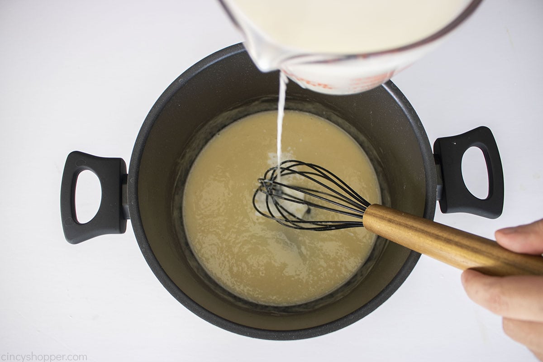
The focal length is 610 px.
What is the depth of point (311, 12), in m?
0.349
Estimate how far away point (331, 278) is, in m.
0.551
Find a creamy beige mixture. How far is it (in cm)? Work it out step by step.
Pixel: (259, 237)
Endpoints: (268, 112), (277, 304)
Size in pixels = √((277 − 268)² + (304 − 112)²) = 192 px
Physical size ≈ 17.8 cm
Distance from the camera = focal length × physical size ÷ size in pixels = 610 × 17.8 ÷ 192 = 56.6 cm
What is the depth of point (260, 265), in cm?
55.4
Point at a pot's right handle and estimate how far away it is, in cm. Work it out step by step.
Pixel: (454, 173)
Endpoints: (461, 135), (477, 214)
Size in pixels = √((477 − 461)² + (214 − 135)²) = 81 px
Physical size ≈ 6.3 cm
Distance from the camera = focal length × physical size ÷ size in pixels = 610 × 6.3 ÷ 81 = 47.4 cm
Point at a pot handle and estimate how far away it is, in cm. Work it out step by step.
Pixel: (109, 197)
Endpoints: (92, 237), (97, 157)
Size in pixels = √((97 − 92)² + (237 − 157)²) = 80 px
Physical size ≈ 6.3 cm
Distance from the camera = focal length × physical size ÷ size in pixels = 610 × 6.3 ÷ 80 = 48.0 cm
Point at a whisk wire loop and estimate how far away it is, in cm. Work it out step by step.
Pixel: (307, 197)
Endpoints: (258, 188), (365, 208)
Size in pixels = √((365 − 258)² + (208 − 188)²) = 109 px
Physical size ≈ 10.0 cm
Distance from the camera = focal length × physical size ÷ size in pixels = 610 × 10.0 ÷ 109 = 56.0 cm
